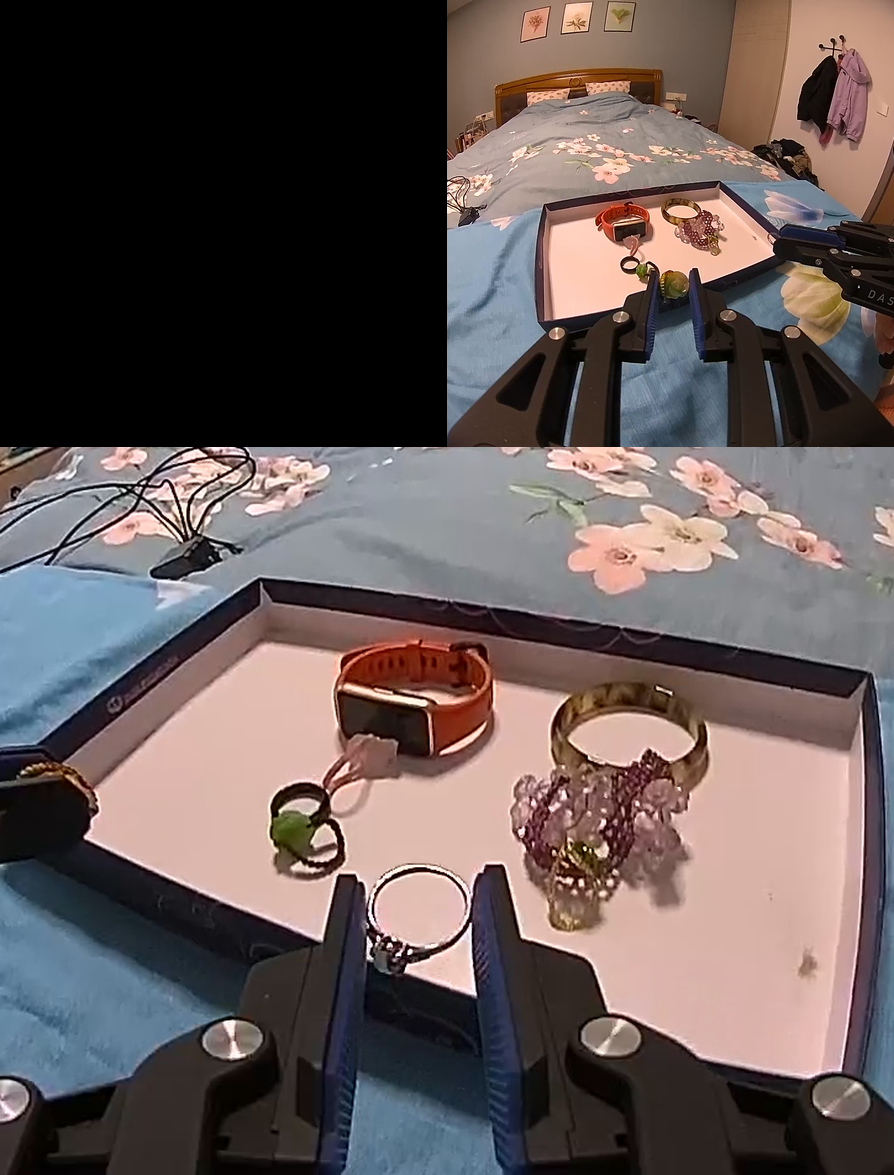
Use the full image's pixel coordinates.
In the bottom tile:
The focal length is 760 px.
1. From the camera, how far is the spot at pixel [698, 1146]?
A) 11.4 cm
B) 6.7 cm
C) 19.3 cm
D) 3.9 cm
B)
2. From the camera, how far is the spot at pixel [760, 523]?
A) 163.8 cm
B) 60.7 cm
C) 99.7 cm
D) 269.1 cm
B)
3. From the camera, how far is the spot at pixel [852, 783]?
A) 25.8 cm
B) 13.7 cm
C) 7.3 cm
A)
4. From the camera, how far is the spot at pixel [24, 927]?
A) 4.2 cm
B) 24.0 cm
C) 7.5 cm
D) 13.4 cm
B)
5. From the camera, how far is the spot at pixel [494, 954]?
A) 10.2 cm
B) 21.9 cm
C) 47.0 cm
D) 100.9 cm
A)
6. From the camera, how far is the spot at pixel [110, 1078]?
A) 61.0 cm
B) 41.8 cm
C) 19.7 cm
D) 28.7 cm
C)
